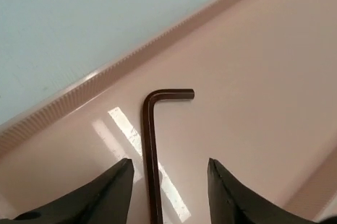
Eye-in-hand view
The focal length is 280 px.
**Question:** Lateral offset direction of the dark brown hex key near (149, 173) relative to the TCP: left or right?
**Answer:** left

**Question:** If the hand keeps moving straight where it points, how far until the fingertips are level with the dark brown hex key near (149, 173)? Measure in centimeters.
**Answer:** 2 centimeters

